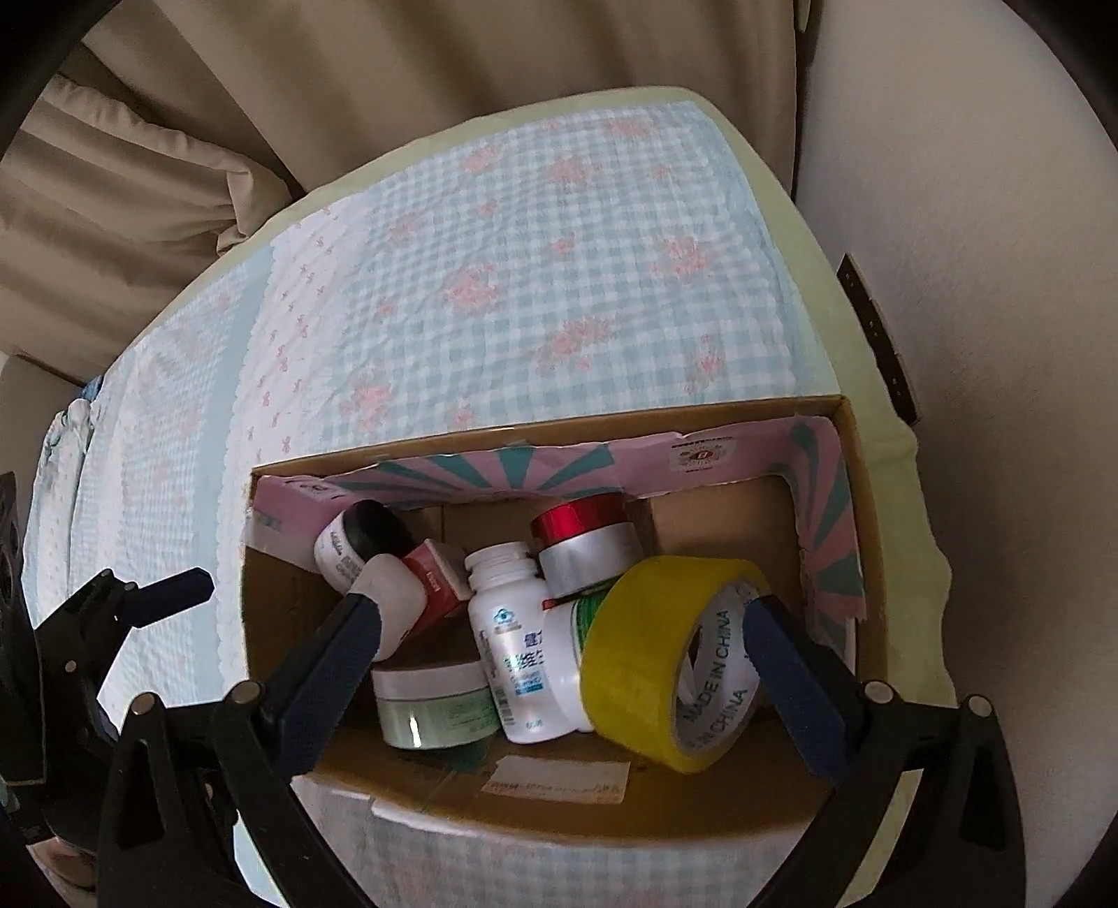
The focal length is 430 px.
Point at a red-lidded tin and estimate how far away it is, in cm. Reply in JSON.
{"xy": [587, 540], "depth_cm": 19.7}
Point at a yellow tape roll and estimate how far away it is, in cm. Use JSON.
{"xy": [638, 641], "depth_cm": 14.7}
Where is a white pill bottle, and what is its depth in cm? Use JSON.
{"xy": [510, 594], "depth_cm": 20.6}
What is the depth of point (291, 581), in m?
0.223
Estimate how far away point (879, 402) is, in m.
0.233
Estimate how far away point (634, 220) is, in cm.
29.1
